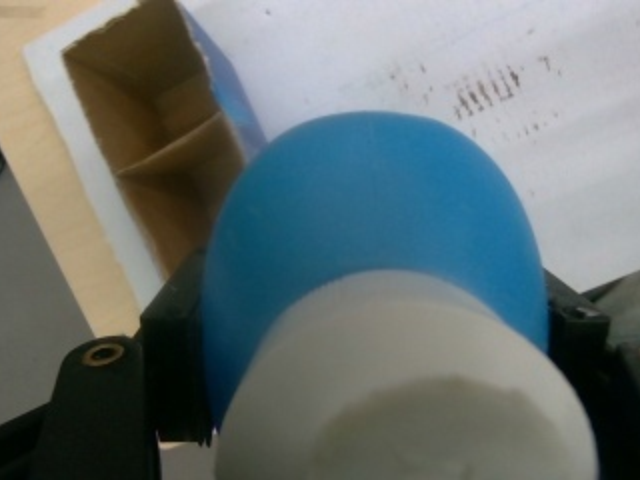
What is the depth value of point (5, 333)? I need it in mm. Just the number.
1271
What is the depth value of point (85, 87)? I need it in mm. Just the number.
333
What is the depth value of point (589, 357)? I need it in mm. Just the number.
88
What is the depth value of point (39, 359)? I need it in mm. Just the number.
1270
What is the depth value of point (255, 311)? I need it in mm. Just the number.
83
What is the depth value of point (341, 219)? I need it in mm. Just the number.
83
